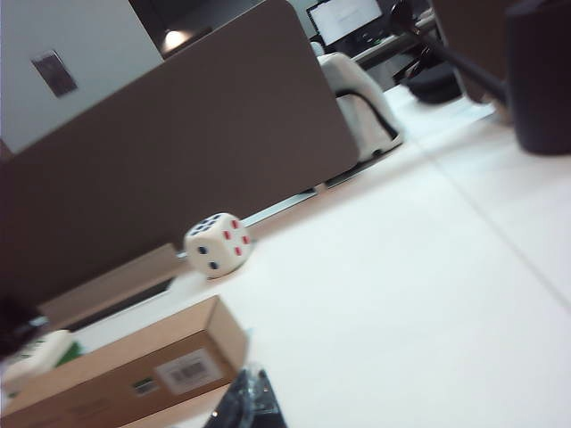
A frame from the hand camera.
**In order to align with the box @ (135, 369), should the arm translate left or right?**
left

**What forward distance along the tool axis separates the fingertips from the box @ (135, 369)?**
8.1 in

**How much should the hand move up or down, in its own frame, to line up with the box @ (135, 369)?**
10.8 in down

